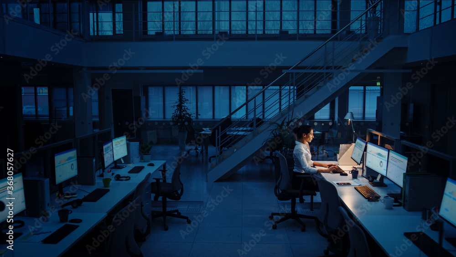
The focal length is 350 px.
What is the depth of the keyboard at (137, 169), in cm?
478.5
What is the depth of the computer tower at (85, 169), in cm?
395.7
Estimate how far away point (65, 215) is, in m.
2.852
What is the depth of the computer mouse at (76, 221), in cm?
287.5
